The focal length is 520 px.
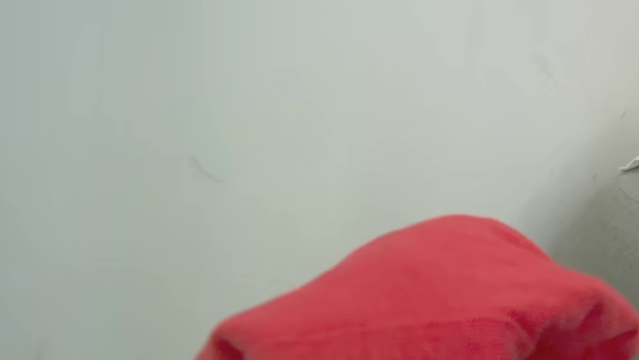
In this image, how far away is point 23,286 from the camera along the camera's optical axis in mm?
579

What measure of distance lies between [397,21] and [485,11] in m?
0.111

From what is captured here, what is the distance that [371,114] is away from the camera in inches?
24.25

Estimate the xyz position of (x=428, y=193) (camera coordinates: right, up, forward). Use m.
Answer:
(0.144, -0.016, 0.682)

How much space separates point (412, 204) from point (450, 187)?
0.193 ft

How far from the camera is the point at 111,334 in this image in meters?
0.627

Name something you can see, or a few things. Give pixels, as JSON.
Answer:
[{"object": "red garment", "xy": [412, 329]}]

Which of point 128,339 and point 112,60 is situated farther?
point 128,339

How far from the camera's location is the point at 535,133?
0.694 m

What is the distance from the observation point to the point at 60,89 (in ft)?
1.719

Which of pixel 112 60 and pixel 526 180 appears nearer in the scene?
pixel 112 60

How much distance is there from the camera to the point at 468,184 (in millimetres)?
694

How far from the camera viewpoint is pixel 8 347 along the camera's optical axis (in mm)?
598

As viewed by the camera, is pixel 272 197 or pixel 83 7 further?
pixel 272 197

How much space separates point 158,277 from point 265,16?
0.994ft

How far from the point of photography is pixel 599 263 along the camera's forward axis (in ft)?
1.888

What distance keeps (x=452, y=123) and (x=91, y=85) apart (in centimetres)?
38.3

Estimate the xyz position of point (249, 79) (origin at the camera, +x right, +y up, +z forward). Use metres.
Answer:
(-0.066, 0.097, 0.565)
